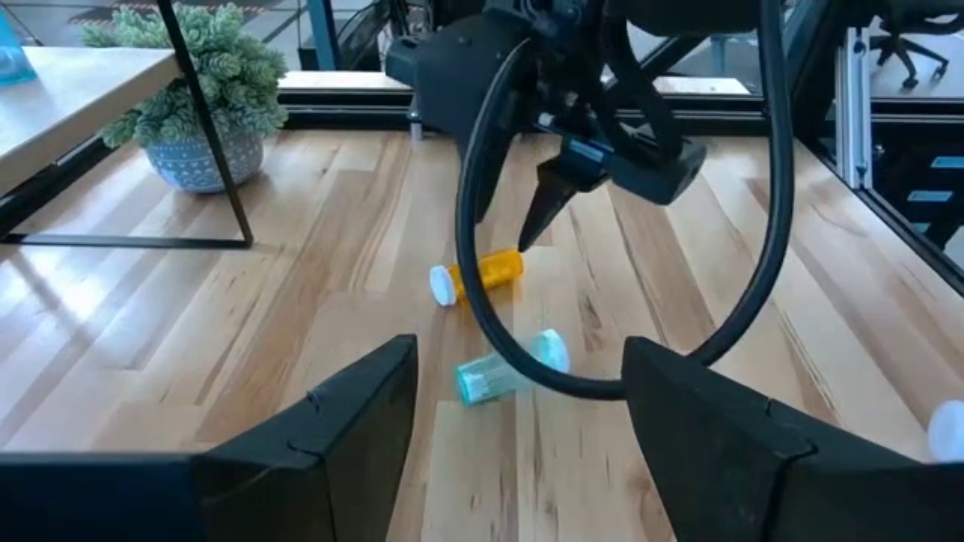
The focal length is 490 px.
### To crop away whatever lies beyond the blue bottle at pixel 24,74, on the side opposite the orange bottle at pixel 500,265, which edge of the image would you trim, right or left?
left

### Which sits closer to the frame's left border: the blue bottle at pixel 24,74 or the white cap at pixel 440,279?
the blue bottle

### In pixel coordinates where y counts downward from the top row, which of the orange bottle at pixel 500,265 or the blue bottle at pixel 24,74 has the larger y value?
the orange bottle

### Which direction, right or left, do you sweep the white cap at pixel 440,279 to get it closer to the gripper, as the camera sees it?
right

